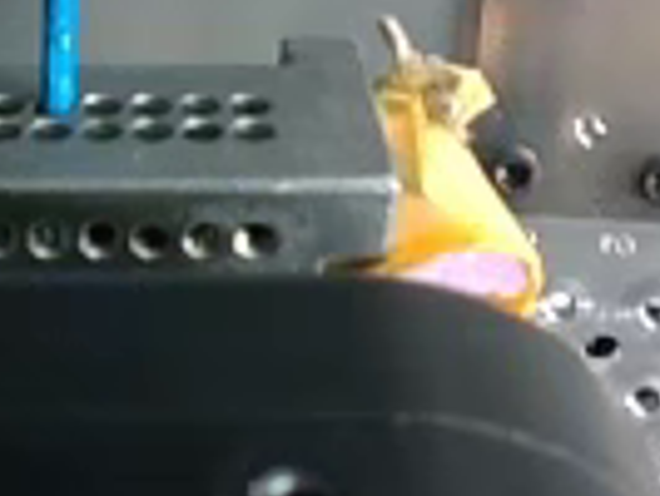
The spot at (300, 22) sits 34.3cm from the camera.
Comparing the spot at (528, 101) and the spot at (260, 334), the more distant object is the spot at (528, 101).
The camera sees the spot at (66, 240) at a depth of 12.1cm.
Between the spot at (42, 111) and the spot at (528, 101), the distance is 22.2cm.
